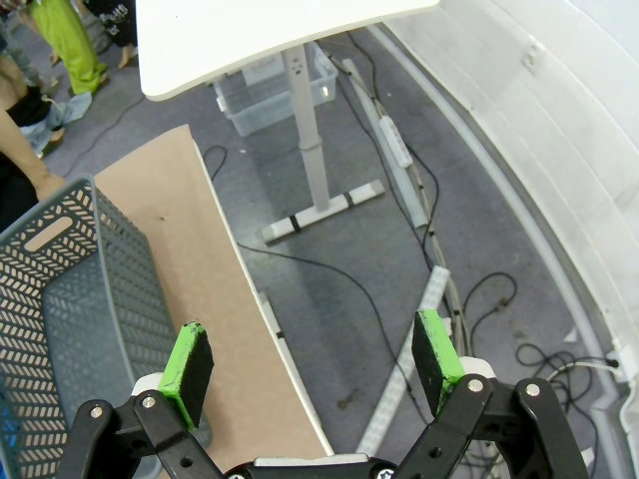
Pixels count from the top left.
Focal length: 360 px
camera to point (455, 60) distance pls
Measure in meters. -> 1.328 m
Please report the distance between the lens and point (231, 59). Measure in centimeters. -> 53.8 cm
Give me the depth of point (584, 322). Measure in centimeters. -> 112.2 cm
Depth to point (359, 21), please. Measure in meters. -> 0.549 m
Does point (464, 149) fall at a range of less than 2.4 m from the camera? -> Yes
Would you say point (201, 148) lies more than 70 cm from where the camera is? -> Yes
